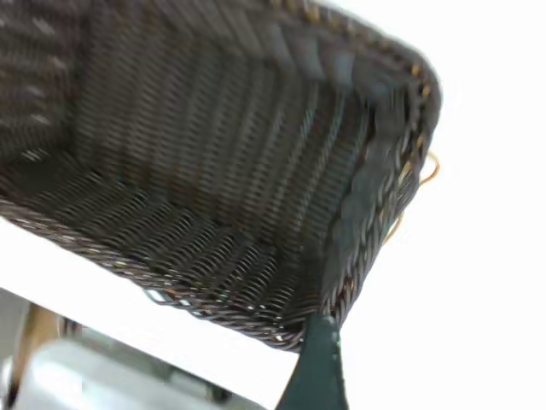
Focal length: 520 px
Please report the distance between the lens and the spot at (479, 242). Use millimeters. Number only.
437

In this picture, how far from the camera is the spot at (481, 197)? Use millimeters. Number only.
429

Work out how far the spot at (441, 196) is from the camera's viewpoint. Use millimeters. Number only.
435

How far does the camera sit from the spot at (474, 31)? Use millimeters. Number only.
404

